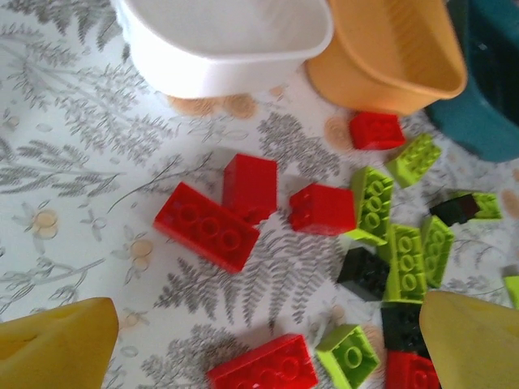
Suppose the red oblong lego @ <190, 218> gets towed away from the lime square lego @ <346, 356>. Which side of the red oblong lego @ <190, 218> is at the front, left or right?
Left
If something is placed just left of the red oblong lego @ <190, 218> in the picture, is it on the side of the red oblong lego @ <190, 218> that faces the lime square lego @ <346, 356>?
No
With pixel rows counted downward from the top edge, which has the larger row number, the red oblong lego @ <190, 218> or the lime square lego @ <346, 356>?
The lime square lego
